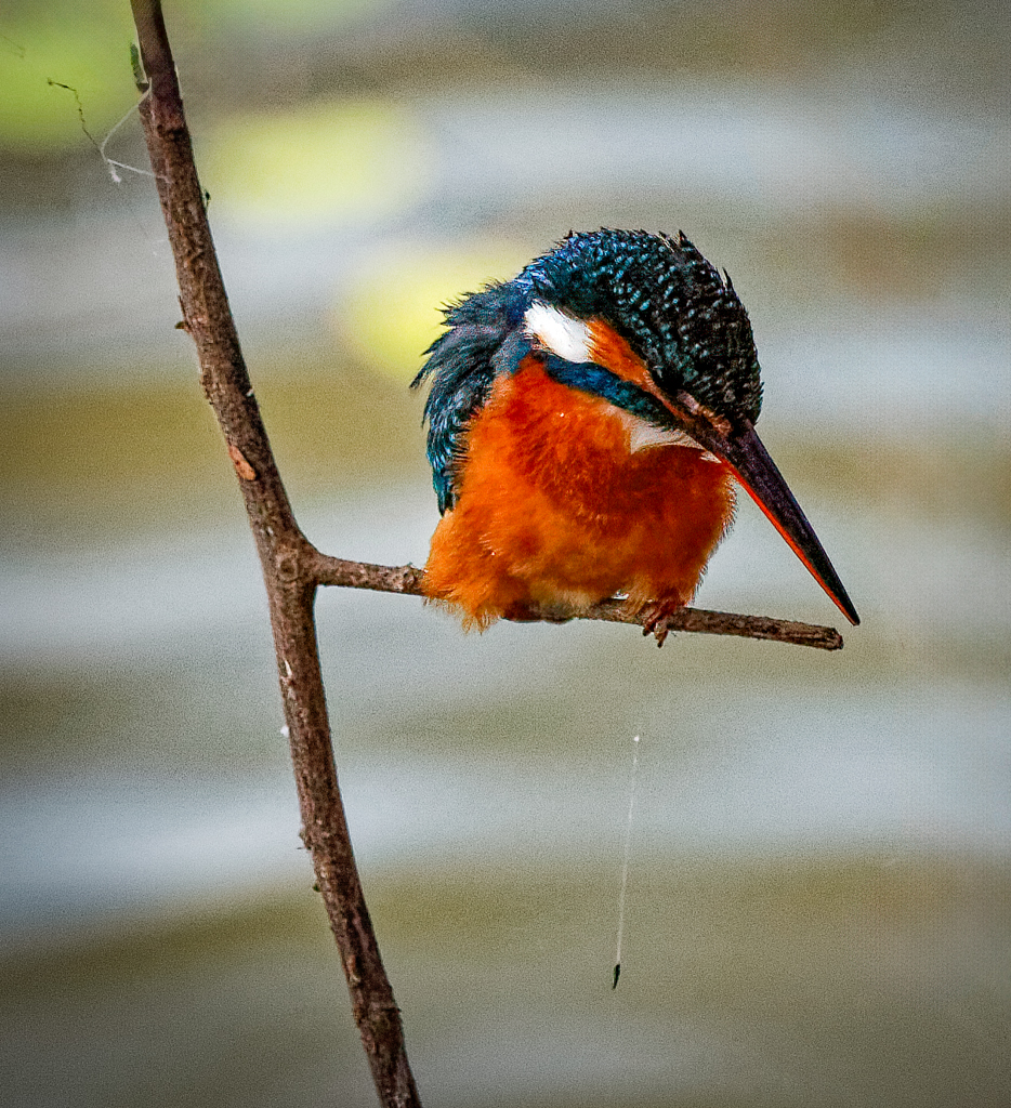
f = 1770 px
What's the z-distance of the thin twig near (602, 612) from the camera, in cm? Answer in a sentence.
Measured from the camera, the thin twig near (602, 612) is 31 cm away.
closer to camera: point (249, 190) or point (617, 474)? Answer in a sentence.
Between point (249, 190) and point (617, 474), the one more in the foreground is point (617, 474).
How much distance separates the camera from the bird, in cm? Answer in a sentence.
The bird is at a depth of 30 cm.
